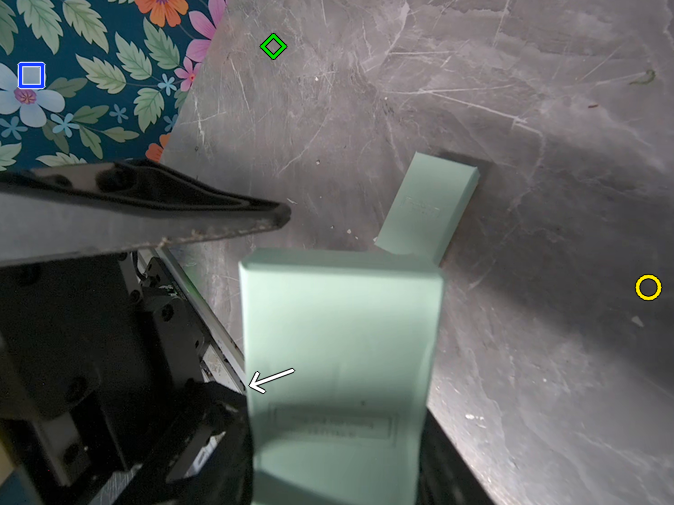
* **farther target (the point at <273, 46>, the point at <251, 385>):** the point at <273, 46>
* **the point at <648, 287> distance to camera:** 18.8 centimetres
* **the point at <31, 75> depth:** 45.4 centimetres
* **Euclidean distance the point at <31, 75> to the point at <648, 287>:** 76.5 centimetres
